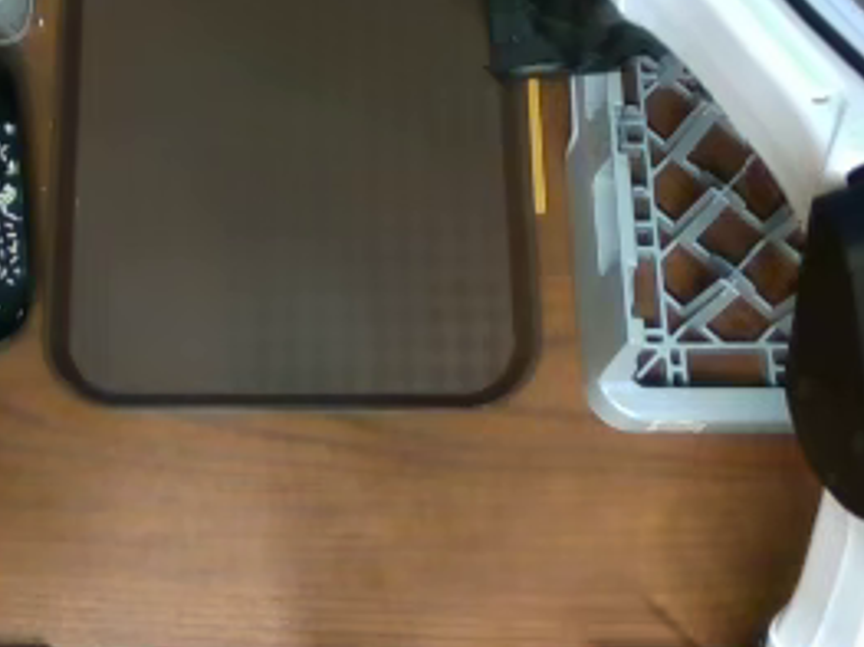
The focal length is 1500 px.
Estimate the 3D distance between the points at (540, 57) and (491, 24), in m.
0.032
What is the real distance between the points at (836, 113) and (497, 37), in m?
0.309
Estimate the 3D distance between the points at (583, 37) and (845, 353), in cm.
30.5
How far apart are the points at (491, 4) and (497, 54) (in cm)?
2.8
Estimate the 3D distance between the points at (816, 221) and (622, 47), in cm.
32.6
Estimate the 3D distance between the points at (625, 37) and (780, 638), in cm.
30.6
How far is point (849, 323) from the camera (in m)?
0.478
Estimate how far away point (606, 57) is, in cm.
79.6
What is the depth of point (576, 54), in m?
0.800
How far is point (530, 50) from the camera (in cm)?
80.4
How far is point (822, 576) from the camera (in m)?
0.616
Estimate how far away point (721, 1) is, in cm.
56.0
